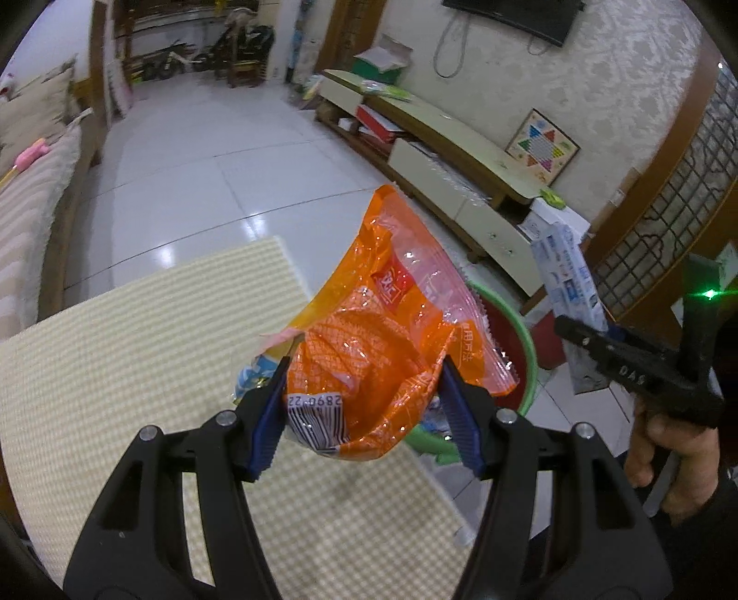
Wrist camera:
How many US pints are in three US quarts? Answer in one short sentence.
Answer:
There are six US pints in three US quarts.
What's the camera-distance offset of point column 231, row 183 beyond point column 368, row 323? Answer in a sentence.
Answer:
The distance from the camera to point column 231, row 183 minus the distance to point column 368, row 323 comes out to 99.4cm.
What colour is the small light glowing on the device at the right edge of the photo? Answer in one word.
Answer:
Green
What's the camera depth reading for the crumpled orange wrapper at column 383, row 333? Answer in a sentence.
Answer:
The camera is separated from the crumpled orange wrapper at column 383, row 333 by 11.0cm.
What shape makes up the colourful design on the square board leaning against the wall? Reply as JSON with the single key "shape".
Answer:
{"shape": "star"}
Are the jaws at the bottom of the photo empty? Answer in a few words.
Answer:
No, they're holding something.
